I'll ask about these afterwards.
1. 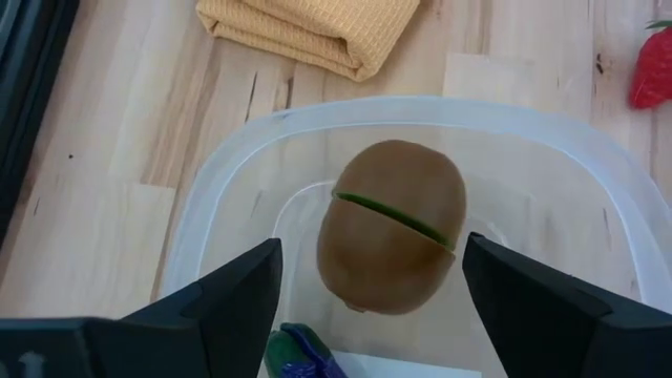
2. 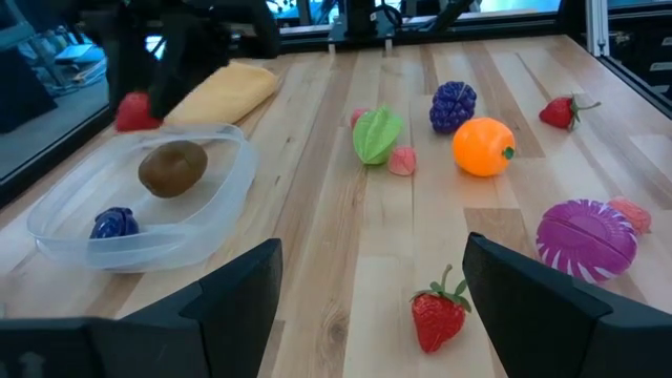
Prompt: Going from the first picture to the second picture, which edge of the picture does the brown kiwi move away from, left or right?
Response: right

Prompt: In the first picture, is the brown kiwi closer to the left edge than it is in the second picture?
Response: no

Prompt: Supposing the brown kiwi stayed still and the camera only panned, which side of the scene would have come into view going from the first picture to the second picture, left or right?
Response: right

